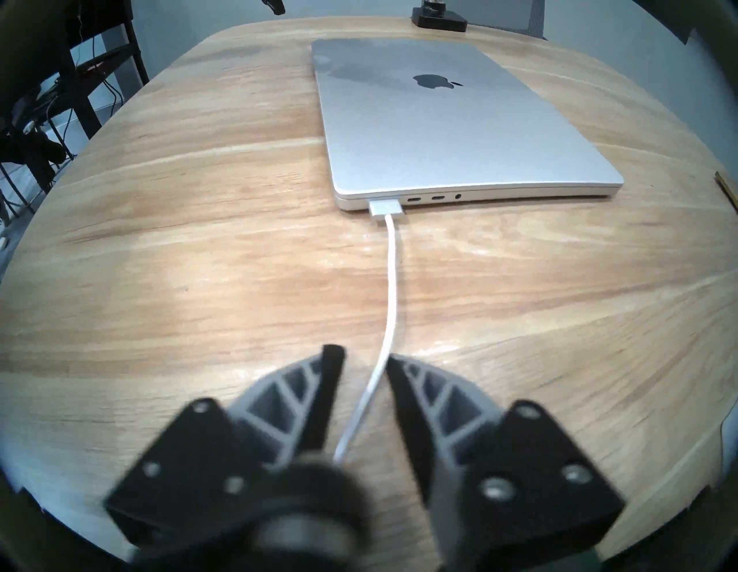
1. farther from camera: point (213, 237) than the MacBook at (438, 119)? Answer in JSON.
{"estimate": false}
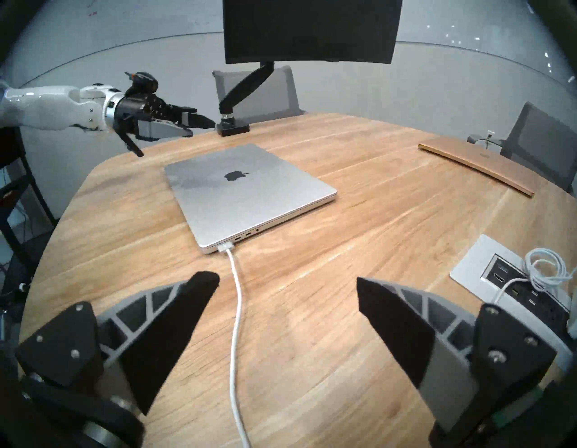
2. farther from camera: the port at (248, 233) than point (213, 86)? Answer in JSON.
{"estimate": false}
